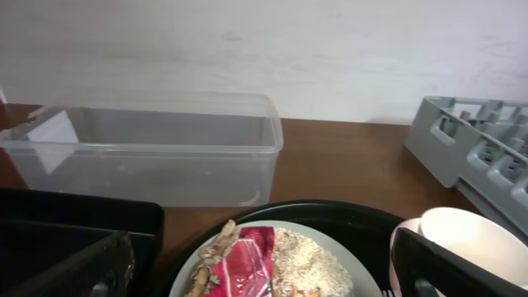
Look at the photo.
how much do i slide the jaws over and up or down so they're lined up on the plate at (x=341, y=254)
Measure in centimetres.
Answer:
right by 8.2 centimeters / down by 15.0 centimeters
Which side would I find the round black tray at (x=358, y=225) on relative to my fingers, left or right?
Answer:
right
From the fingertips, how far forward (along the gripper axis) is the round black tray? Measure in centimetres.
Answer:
18.9 centimeters
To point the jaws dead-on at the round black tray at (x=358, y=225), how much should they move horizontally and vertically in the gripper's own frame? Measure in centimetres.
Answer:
right by 11.9 centimeters / down by 16.2 centimeters
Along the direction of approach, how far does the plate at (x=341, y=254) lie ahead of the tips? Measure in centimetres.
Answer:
13.1 centimeters
